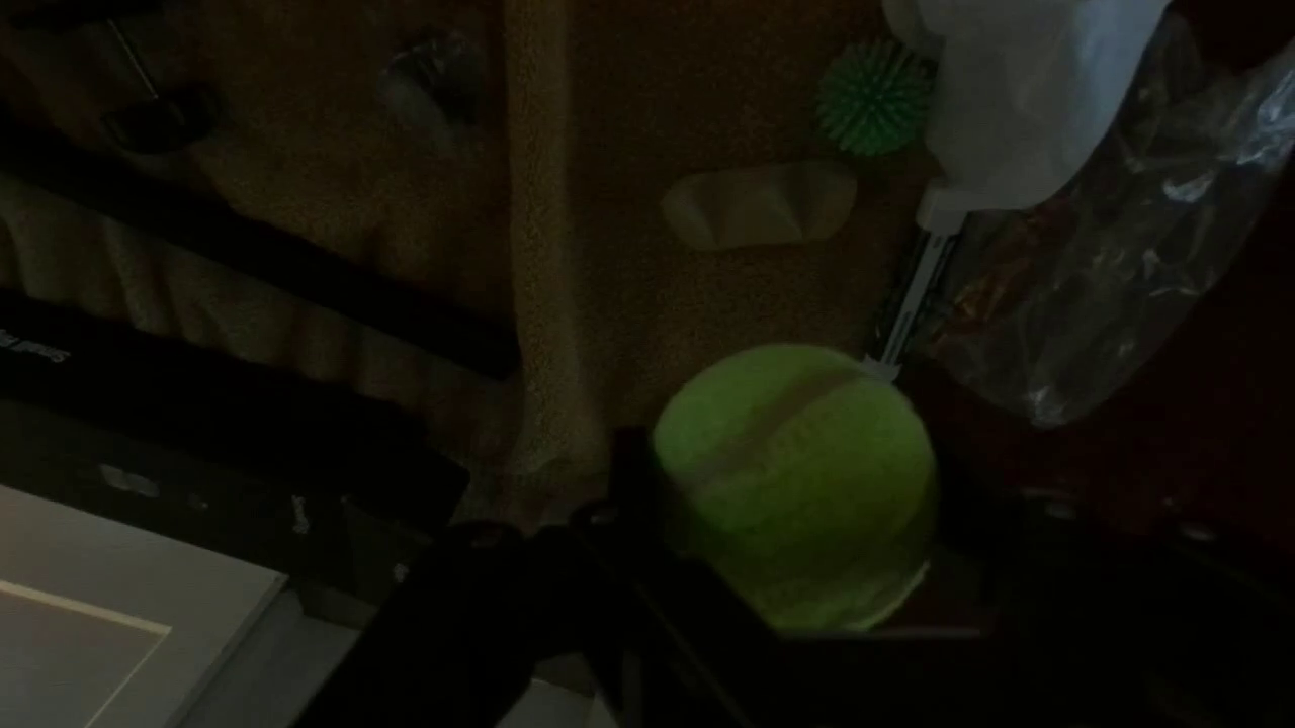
- Is the spiky green ball @ (874,89) too wide to go between the gripper's fingers at their full opening of 60 millimetres?
A) No
B) Yes
- A)
- Depth relative to the camera, the yellow-green tennis ball @ (789,436) vs the spiky green ball @ (874,89): closer or farther?
A) farther
B) closer
- B)
- Using the spiky green ball @ (874,89) as the origin, is the yellow-green tennis ball @ (789,436) up or down along the image's vertical axis?
A) up
B) down
- B)
